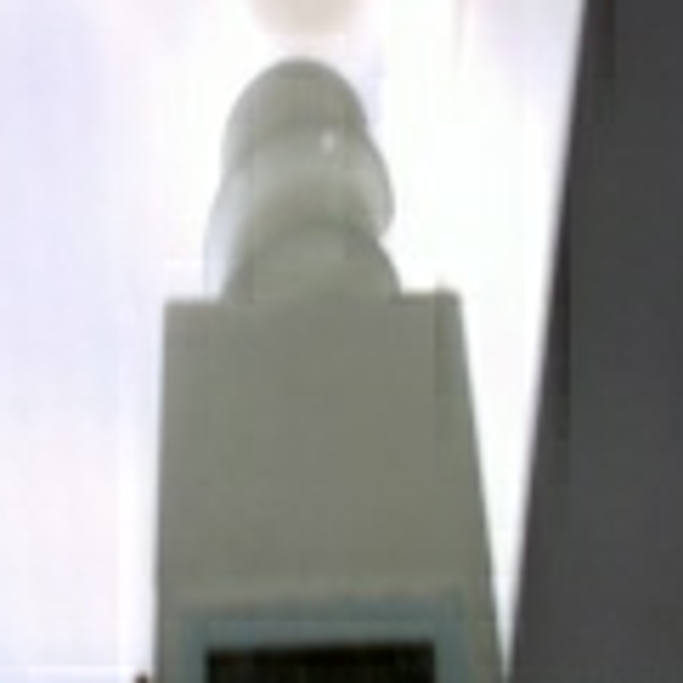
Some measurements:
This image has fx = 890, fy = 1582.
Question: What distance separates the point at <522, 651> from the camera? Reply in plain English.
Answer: The point at <522, 651> lies at roughly 24.5 centimetres from the camera.

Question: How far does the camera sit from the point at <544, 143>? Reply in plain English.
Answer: The distance from the camera to the point at <544, 143> comes out to 16.9 centimetres.

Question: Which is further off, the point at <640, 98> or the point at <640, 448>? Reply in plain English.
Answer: Between the point at <640, 98> and the point at <640, 448>, the one lying at greater depth is the point at <640, 448>.

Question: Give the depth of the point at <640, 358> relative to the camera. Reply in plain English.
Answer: From the viewpoint of this photo, the point at <640, 358> is 22.2 centimetres away.

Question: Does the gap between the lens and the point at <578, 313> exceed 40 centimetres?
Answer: nope

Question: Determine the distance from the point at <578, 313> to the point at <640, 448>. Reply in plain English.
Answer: In the real scene, the point at <578, 313> and the point at <640, 448> are separated by 3.1 centimetres, point to point.

